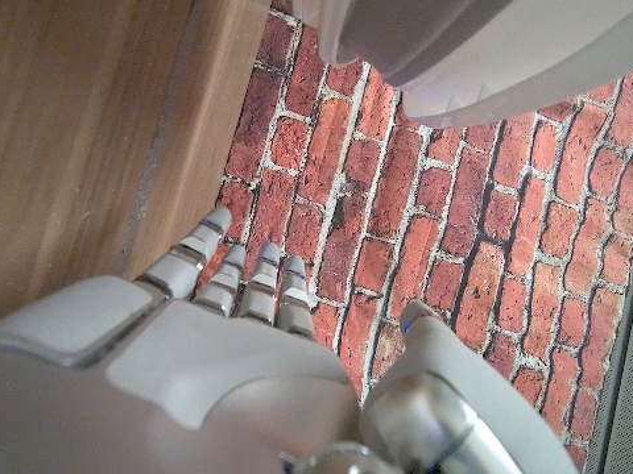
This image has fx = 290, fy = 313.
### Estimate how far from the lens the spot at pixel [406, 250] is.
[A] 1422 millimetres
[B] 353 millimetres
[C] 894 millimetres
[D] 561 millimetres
[D]

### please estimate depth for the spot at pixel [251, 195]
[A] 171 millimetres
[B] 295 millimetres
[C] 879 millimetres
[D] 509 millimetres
[D]

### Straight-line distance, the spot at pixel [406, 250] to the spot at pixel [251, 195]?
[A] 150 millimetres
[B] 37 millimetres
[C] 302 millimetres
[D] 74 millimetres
[C]

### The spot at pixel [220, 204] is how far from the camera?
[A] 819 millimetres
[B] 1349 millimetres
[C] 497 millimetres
[C]

